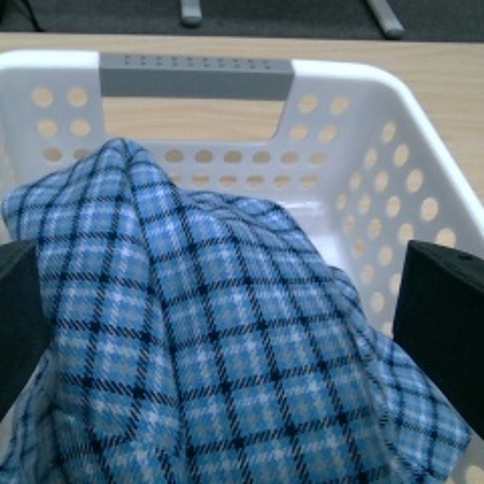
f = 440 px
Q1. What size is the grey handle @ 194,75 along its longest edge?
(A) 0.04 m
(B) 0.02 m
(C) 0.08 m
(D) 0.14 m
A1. C

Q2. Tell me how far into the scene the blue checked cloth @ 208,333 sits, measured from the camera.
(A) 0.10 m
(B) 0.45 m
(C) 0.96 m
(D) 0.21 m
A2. A

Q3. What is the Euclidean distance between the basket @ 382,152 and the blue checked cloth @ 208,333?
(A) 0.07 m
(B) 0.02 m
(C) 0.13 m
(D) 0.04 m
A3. C

